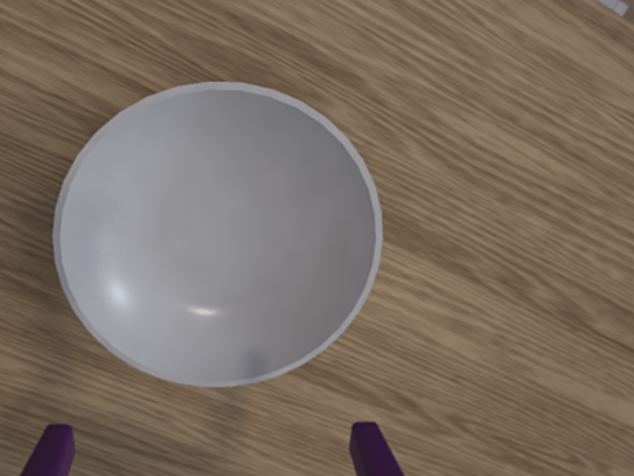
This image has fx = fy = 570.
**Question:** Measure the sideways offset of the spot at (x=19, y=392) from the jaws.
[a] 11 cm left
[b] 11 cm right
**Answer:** [a]

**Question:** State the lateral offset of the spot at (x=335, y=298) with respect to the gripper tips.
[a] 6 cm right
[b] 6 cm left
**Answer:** [a]

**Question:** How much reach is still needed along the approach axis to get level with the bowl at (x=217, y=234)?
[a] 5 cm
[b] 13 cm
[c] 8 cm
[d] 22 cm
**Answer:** [b]

